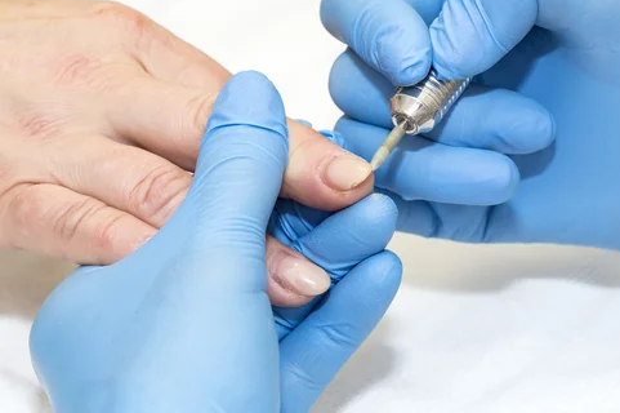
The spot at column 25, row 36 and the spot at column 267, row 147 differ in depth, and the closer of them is the spot at column 267, row 147.
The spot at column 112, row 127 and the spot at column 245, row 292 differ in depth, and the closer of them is the spot at column 245, row 292.
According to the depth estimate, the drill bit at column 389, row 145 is 325mm from the camera.
